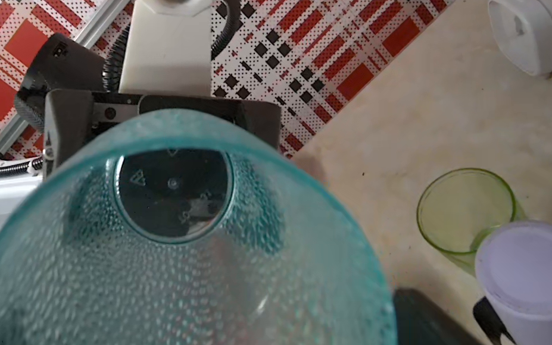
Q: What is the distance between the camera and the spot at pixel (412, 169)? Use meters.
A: About 0.60 m.
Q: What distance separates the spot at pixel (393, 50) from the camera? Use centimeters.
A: Roughly 81 cm.
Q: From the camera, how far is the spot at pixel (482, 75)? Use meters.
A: About 0.60 m from the camera.
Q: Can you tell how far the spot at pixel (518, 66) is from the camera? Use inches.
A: Around 22 in.
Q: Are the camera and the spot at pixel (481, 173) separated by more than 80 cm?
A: no
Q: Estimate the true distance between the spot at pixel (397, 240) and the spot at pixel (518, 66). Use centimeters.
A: It's about 26 cm.
